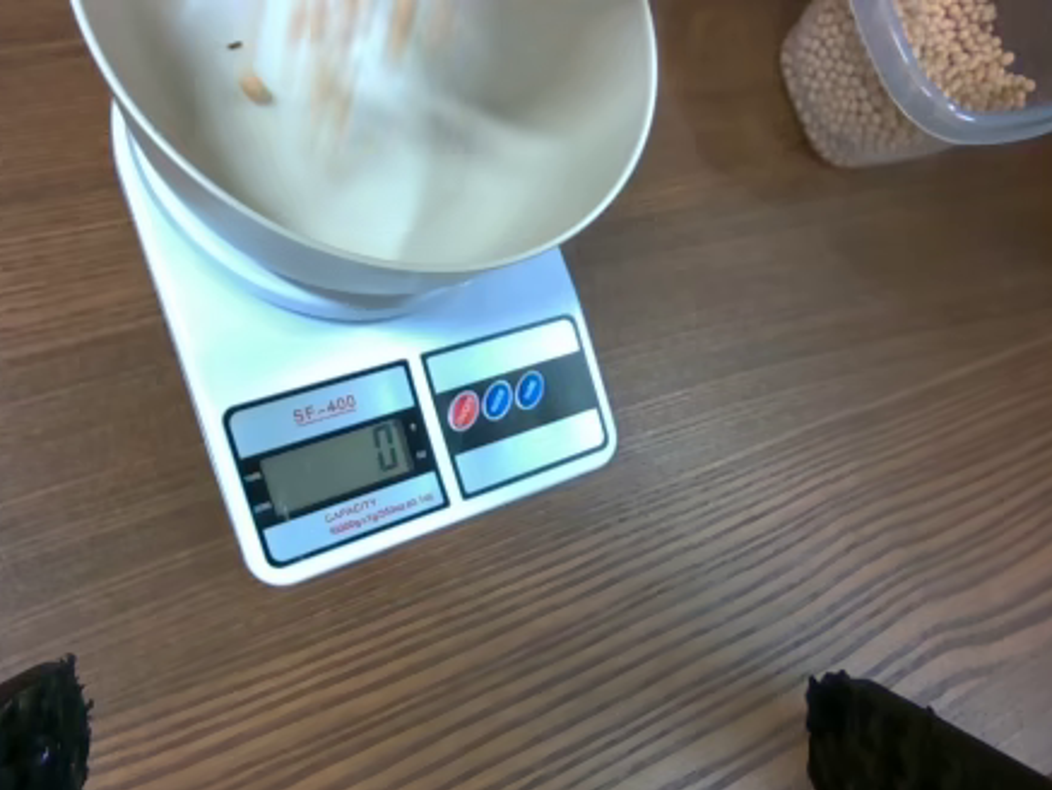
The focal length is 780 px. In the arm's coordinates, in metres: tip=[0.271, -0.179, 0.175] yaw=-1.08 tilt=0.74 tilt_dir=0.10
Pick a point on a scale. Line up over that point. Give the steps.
Scale: at (297, 552)
Going straight down, the gripper lands at: (280, 644)
Error right in the image ≈ 0.002 m
Error up in the image ≈ 0.029 m
Image right, in the arm's axes = (cos(yaw), sin(yaw)) = (cos(-1.08), sin(-1.08)) = (0.471, -0.882)
Image up, in the arm's axes = (-sin(yaw), cos(yaw)) = (0.882, 0.471)
Move = error right · image right + error up · image up = 0.002 · (0.471, -0.882) + 0.029 · (0.882, 0.471) = (0.027, 0.012) m
Target = tip + move = (0.271, -0.179) + (0.027, 0.012) = (0.298, -0.167) m
Distance to move = √(0.027² + 0.012²) = 0.030 m
Already lined up (within 0.02 m)? 0.030 ≥ 0.02, so no
